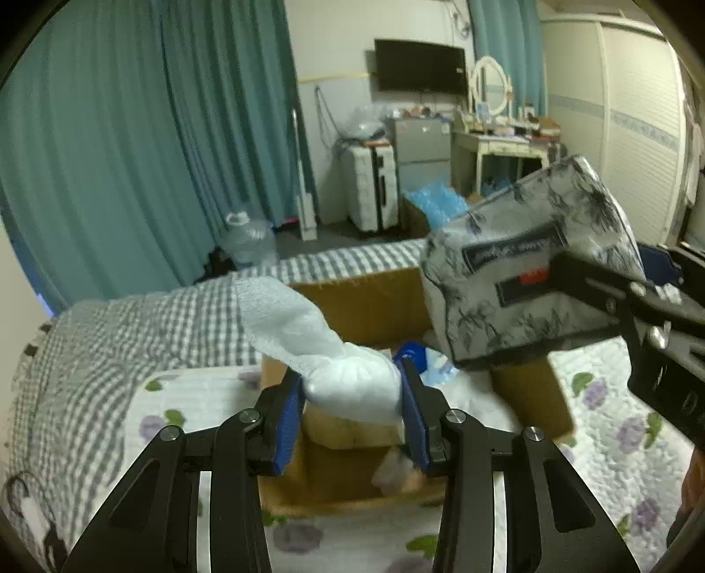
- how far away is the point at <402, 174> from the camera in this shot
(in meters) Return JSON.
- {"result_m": 1.577}
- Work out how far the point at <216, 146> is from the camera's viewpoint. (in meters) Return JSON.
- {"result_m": 1.585}
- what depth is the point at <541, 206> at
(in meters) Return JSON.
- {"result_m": 0.095}
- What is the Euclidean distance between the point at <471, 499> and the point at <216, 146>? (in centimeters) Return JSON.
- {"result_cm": 215.7}
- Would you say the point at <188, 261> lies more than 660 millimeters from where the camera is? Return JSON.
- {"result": true}
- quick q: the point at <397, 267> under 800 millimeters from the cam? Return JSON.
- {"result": true}
